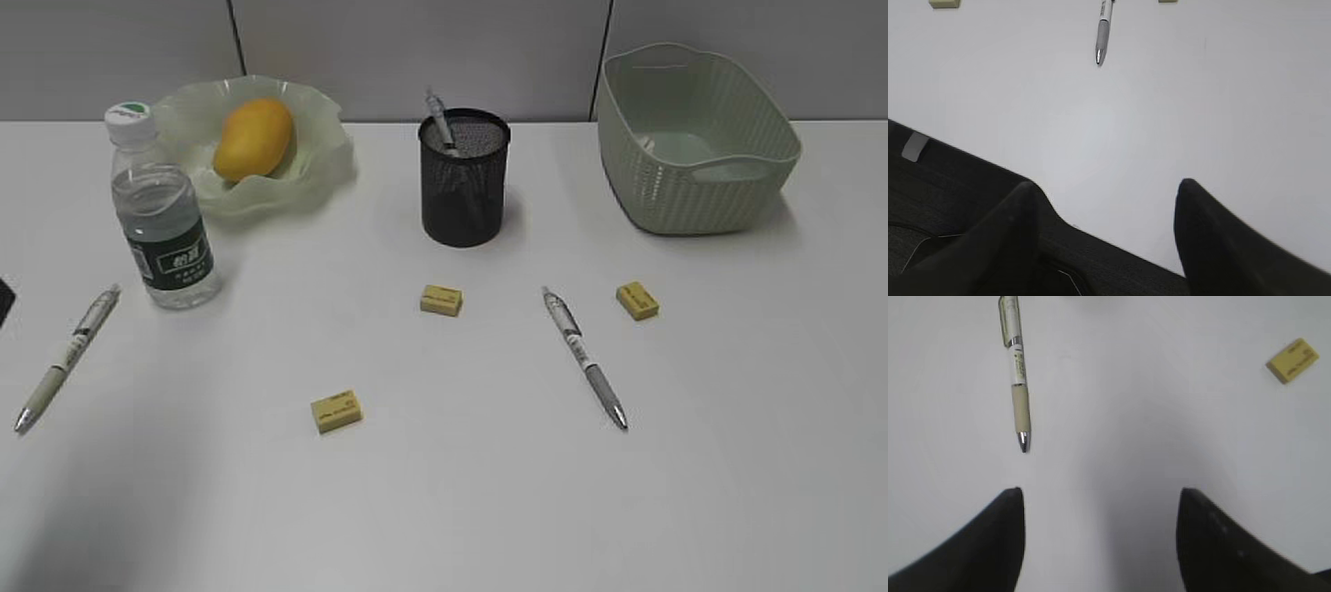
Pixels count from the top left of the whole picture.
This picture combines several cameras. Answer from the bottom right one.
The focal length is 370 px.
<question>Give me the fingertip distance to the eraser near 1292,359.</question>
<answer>I'd put it at 9.6 in.</answer>
